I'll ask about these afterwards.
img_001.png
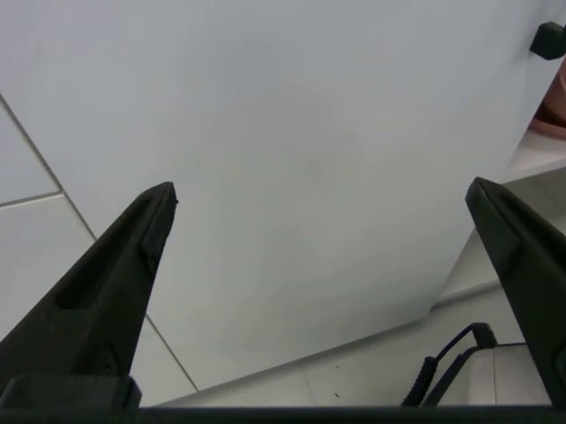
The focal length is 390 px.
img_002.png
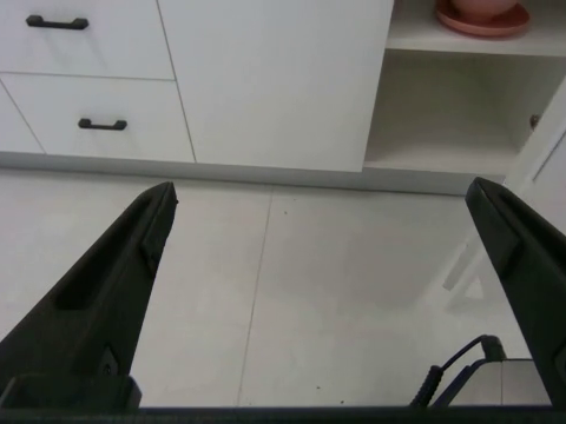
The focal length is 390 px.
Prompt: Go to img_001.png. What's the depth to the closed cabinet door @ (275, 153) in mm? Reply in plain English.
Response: That's 252 mm.

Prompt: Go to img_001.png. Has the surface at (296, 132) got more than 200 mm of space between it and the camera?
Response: yes

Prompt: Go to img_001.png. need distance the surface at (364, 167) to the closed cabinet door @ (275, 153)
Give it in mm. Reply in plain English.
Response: Just about 77 mm.

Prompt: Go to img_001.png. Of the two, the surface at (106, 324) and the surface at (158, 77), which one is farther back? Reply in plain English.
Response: The farther one is the surface at (158, 77).

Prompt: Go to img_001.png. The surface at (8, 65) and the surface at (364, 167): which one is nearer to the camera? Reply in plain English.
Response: I'd say the surface at (8, 65).

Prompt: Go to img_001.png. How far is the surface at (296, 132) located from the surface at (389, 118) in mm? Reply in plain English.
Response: Looks like 67 mm.

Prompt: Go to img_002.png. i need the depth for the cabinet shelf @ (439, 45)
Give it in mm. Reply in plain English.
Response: Its depth is about 666 mm.

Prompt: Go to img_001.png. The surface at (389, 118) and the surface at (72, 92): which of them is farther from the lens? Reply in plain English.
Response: The surface at (389, 118) sits farther back.

